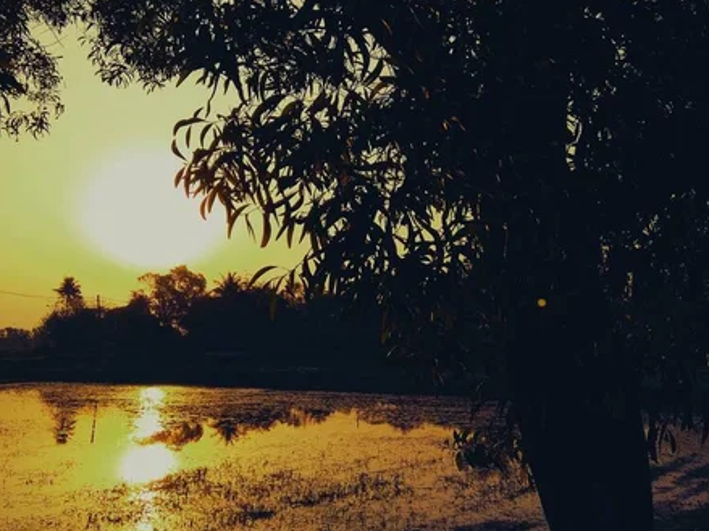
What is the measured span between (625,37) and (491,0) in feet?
2.98

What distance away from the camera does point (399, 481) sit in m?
21.3

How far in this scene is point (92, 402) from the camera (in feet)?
147

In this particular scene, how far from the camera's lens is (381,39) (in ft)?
16.4

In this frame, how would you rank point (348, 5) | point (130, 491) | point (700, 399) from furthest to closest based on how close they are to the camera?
point (130, 491) > point (700, 399) > point (348, 5)

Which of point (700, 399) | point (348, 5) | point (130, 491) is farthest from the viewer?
point (130, 491)

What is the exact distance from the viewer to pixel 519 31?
487 cm

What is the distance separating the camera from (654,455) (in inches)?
221

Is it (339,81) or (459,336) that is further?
(459,336)

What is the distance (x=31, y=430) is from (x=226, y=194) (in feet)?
102

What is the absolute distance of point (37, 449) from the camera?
90.0 feet

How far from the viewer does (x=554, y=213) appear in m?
4.63

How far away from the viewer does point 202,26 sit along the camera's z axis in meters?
4.80

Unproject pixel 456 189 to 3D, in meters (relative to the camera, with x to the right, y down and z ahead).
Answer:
(0.62, -0.46, 4.74)

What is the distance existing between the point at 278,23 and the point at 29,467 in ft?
73.6

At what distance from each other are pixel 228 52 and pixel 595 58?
227cm

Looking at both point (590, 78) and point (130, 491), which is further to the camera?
point (130, 491)

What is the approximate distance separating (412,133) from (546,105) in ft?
2.95

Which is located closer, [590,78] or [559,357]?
[590,78]

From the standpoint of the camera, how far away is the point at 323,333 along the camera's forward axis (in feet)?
217

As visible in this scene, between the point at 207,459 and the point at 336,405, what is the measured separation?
53.9ft

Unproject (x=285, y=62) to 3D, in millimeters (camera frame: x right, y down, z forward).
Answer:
(-493, -1445, 5505)

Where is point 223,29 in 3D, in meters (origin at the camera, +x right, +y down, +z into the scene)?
(-0.85, -1.54, 5.05)
